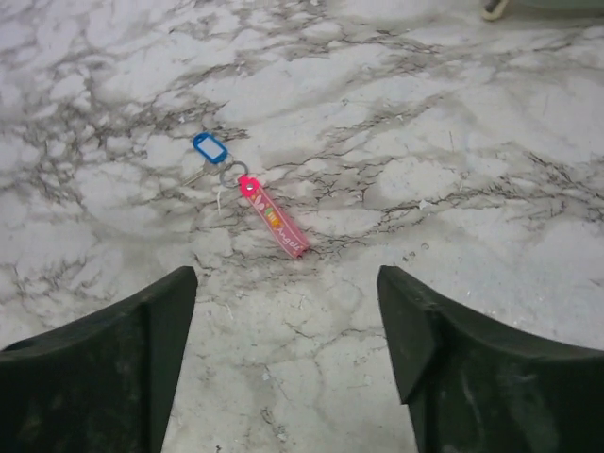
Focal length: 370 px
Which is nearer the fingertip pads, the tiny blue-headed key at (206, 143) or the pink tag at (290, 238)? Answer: pink tag
